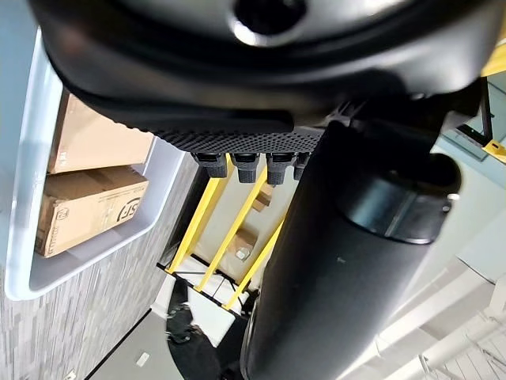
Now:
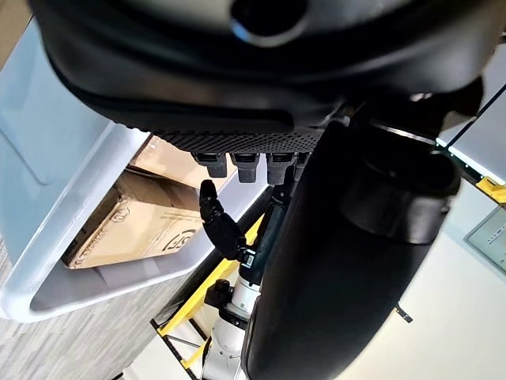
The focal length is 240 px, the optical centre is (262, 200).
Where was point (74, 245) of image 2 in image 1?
[41, 242]
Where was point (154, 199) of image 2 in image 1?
[85, 191]
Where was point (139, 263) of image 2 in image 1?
[101, 236]
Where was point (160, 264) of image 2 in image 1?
[121, 230]
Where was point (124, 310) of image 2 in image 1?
[127, 264]
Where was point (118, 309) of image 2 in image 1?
[121, 264]
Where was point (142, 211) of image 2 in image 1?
[79, 204]
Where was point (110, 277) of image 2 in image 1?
[81, 254]
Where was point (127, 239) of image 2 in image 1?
[80, 225]
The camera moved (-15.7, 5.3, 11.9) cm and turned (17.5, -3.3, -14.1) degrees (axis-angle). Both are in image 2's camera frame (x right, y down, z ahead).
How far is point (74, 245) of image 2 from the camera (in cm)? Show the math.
In image 1: (41, 242)
Lens distortion: small
Without the rotation = (41, 242) rotated by (-17.5, 3.3, 14.1) degrees = (39, 262)
Parallax in x = 39 - 74 = -35 px
Pixels from centre = 39 - 262 = -223 px
Depth = (focal length * move right - pixels from centre * move ahead) / parallax = (240 * (-15.7) - (-223) * 11.9) / (-35) = (-3768 - (-2653.7)) / (-35) = -1114.3 / (-35) = 31.8 cm
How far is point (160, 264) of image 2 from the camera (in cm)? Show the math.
In image 1: (121, 230)
Lens distortion: small
Without the rotation = (121, 230) rotated by (-17.5, 3.3, 14.1) degrees = (118, 270)
Parallax in x = 118 - 160 = -42 px
Pixels from centre = 118 - 262 = -144 px
Depth = (focal length * move right - pixels from centre * move ahead) / parallax = (240 * (-15.7) - (-144) * 11.9) / (-42) = (-3768 - (-1713.6)) / (-42) = -2054.4 / (-42) = 48.9 cm
